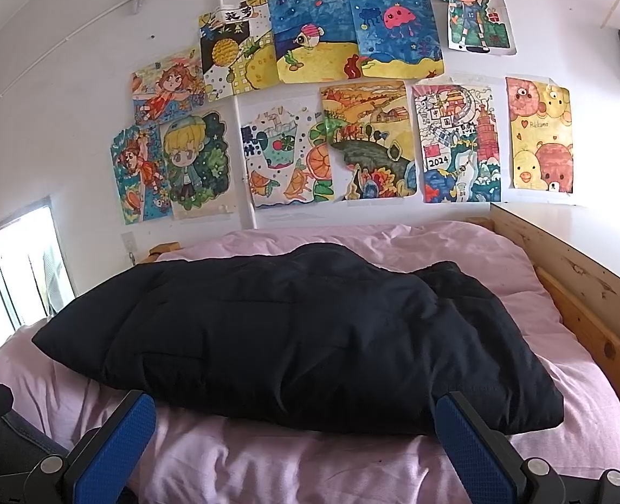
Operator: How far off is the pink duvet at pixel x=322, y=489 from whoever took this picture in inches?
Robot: 8.7
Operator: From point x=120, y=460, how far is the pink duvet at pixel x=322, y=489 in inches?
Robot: 8.2
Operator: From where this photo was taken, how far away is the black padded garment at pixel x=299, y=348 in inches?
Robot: 9.3
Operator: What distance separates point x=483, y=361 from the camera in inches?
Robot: 8.8
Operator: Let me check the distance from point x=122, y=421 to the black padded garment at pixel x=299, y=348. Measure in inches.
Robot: 6.5
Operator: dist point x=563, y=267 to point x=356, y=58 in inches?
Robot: 30.8
